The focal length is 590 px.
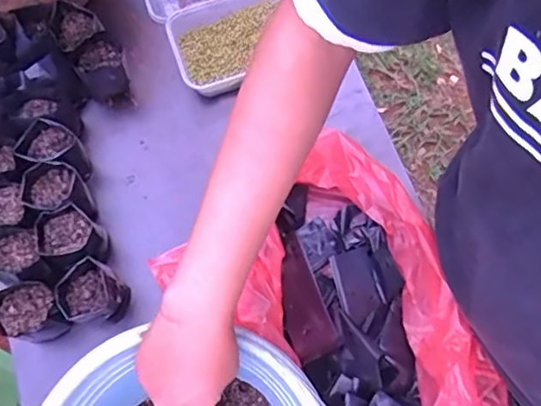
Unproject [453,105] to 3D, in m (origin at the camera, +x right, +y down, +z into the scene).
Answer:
(0.475, -0.252, 1.517)

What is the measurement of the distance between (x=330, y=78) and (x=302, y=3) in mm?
60

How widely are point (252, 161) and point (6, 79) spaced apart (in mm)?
428

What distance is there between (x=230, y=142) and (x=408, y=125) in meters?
1.169

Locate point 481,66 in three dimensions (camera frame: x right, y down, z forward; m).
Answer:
(0.127, -0.082, 0.350)

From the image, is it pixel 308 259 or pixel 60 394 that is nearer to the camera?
pixel 60 394

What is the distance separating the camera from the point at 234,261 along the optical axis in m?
0.434

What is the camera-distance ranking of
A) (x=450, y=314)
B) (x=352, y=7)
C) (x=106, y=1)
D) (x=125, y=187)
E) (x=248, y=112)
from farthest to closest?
(x=106, y=1)
(x=125, y=187)
(x=450, y=314)
(x=248, y=112)
(x=352, y=7)

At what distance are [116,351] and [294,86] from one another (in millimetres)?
269

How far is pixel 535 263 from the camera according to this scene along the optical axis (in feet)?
1.209

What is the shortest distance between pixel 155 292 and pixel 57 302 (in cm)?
11.9

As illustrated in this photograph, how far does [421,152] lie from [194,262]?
3.862 ft

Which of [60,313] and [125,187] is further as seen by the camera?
[125,187]

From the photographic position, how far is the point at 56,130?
2.283 feet

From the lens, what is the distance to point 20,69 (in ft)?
2.339

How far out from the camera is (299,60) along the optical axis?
0.423 meters

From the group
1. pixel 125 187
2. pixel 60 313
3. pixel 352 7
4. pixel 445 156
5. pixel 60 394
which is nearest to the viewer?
pixel 352 7

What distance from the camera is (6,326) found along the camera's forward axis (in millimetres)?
615

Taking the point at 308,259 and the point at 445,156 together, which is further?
the point at 445,156

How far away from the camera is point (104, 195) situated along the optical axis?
72.5 cm

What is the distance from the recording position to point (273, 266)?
1.767 feet

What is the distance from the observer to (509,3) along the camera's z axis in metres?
0.281

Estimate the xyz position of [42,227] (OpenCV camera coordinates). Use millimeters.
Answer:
(-245, 27, 644)
